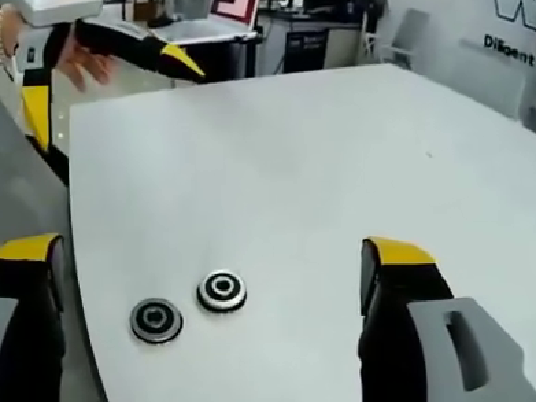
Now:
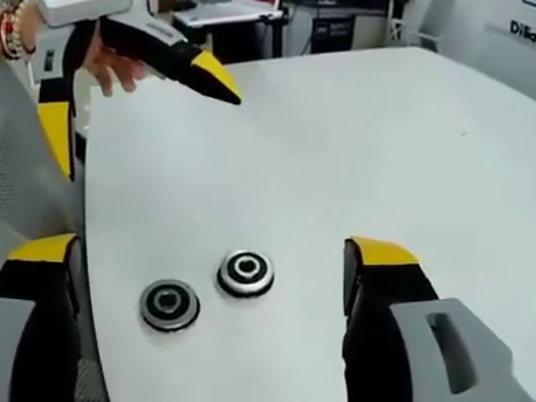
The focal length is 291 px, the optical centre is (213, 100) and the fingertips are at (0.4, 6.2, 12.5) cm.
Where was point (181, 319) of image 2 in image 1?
[167, 333]
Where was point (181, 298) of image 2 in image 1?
[166, 315]
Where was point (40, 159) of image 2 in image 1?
[20, 171]
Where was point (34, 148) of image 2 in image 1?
[15, 161]
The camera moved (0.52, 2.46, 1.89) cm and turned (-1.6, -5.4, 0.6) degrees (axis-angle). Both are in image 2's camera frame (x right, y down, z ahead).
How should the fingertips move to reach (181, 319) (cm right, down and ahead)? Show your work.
Same point in image 1: (167, 333)
Lens distortion: too large to triangulate
Depth ≈ 15.5 cm
Right of the camera ≈ -2.1 cm
Down from the camera ≈ 14.8 cm
From the fingertips = (right, down, depth) - fingertips = (-2.1, 14.8, 15.5) - (0.4, 6.2, 12.5) = (-2.5, 8.6, 3.0) cm
Would closing now pinch that exact spot? no
